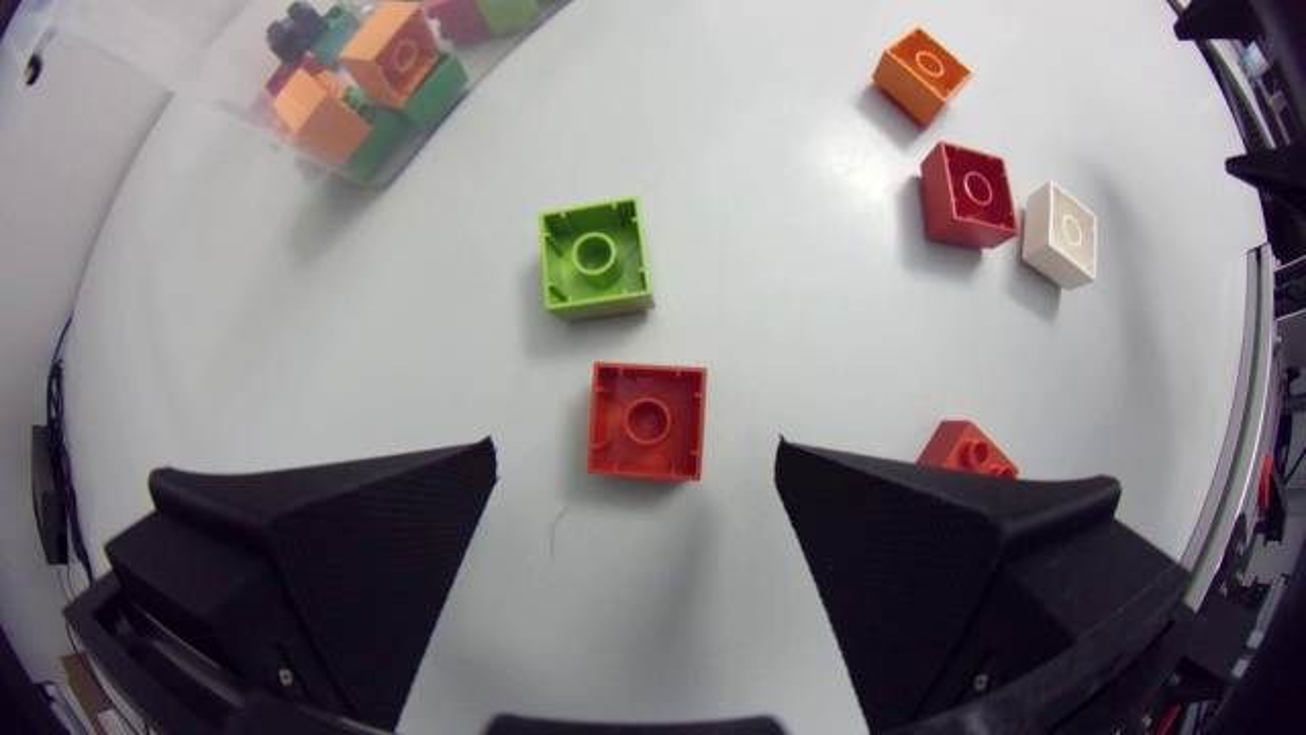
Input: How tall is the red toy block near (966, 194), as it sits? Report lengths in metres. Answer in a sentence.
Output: Its top is 0.024 meters up.
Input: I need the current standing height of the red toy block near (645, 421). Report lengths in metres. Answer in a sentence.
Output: It's 0.021 meters tall.
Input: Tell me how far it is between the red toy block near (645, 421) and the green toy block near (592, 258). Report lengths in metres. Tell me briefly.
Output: 0.054 meters or so.
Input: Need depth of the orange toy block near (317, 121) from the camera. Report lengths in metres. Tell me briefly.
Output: 0.121 meters from the camera.
